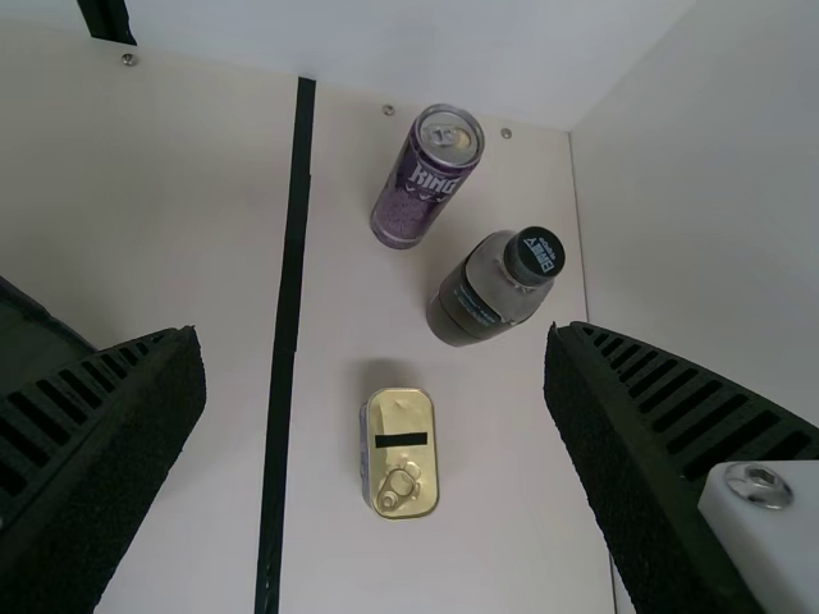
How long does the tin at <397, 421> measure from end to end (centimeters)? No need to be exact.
about 10 centimeters
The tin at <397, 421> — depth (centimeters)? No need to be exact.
about 40 centimeters
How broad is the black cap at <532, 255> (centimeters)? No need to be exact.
about 4 centimeters
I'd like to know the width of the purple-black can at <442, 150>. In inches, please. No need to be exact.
about 2 inches
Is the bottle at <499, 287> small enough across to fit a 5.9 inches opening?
yep
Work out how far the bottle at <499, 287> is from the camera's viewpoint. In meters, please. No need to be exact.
about 0.37 meters
